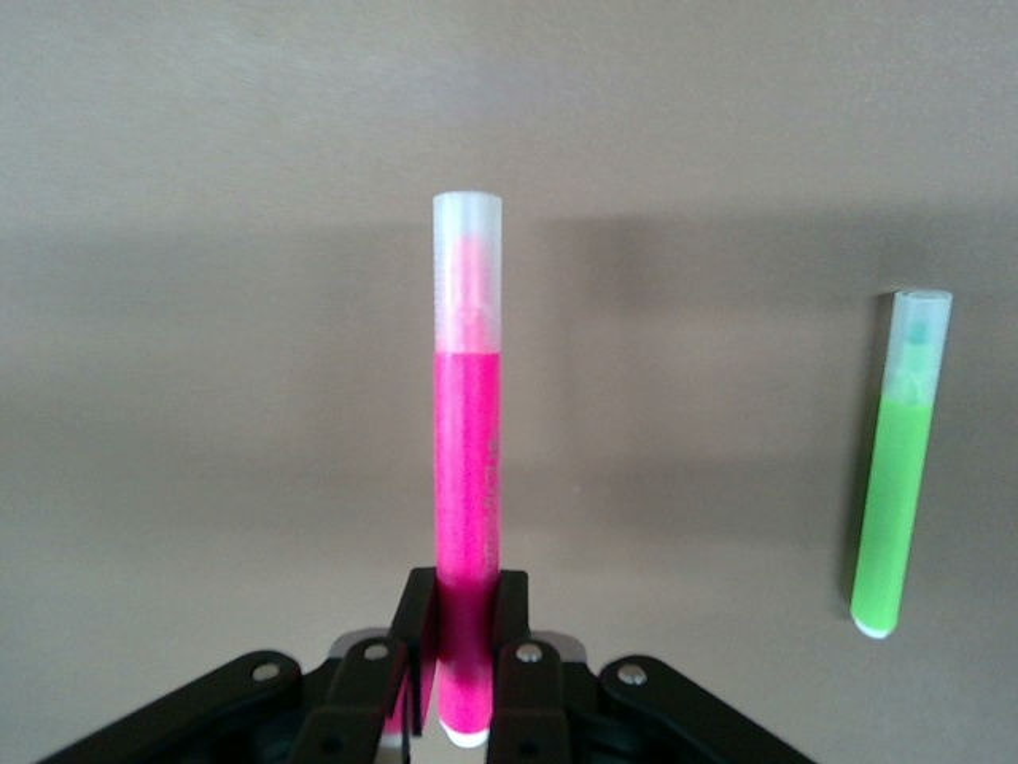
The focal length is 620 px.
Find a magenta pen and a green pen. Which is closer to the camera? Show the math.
Magenta pen: at (470, 460), depth ≈ 14.0 cm
Green pen: at (901, 460), depth ≈ 20.5 cm
Comparison: 14.0 < 20.5
Closer: magenta pen
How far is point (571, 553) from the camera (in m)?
0.243
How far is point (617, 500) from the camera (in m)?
0.233
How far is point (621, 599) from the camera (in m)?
0.249
